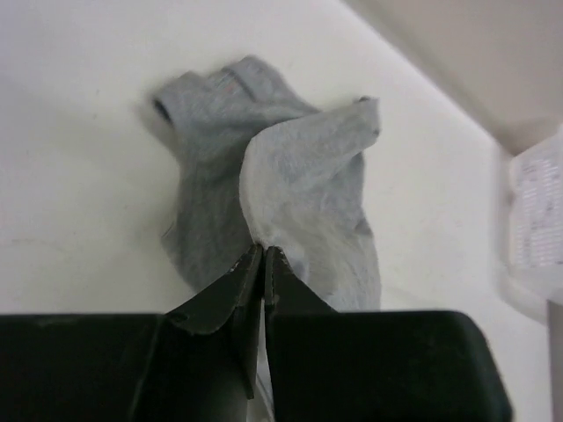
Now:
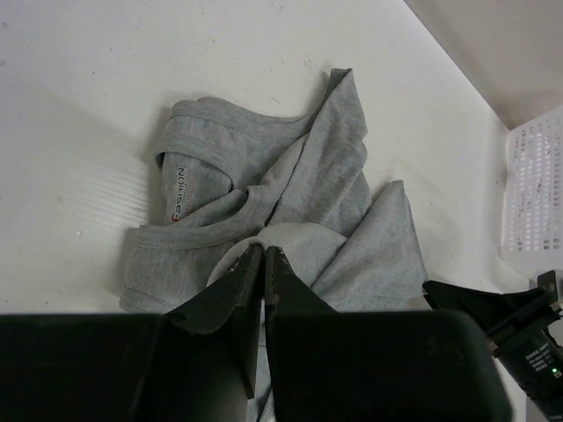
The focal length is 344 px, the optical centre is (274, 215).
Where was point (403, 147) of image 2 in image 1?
[401, 172]
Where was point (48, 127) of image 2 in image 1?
[115, 158]
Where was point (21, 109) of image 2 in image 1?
[98, 147]
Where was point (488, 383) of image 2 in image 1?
on the gripper
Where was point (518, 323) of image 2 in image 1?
moved
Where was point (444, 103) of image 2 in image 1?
[442, 133]
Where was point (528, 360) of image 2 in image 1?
moved
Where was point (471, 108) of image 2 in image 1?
[471, 137]
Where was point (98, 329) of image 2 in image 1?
on the gripper
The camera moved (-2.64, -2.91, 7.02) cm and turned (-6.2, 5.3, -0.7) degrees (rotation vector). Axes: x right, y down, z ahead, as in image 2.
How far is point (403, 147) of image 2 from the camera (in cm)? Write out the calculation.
Same point in image 1: (401, 172)
Lens distortion: small
Corrected for the turn = (401, 172) rotated by (6.2, -5.3, 0.7) degrees = (369, 137)
Shift in x = 369 − 403 = -34 px
Pixels from centre = 369 − 274 = 95 px
Depth = (focal length × move right − pixels from centre × move ahead) / shift = (344 × (-2.64) − 95 × 7.02) / (-34) = (-908.16 − 666.9) / (-34) = -1575.06 / (-34) = 46.3 cm
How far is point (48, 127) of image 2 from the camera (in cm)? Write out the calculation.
Same point in image 1: (115, 158)
Lens distortion: small
Corrected for the turn = (115, 158) rotated by (6.2, -5.3, 0.7) degrees = (71, 113)
Shift in x = 71 − 48 = 23 px
Pixels from centre = 71 − 274 = -203 px
Depth = (focal length × move right − pixels from centre × move ahead) / shift = (344 × (-2.64) − (-203) × 7.02) / 23 = (-908.16 − (-1425.06)) / 23 = 516.9 / 23 = 22.5 cm
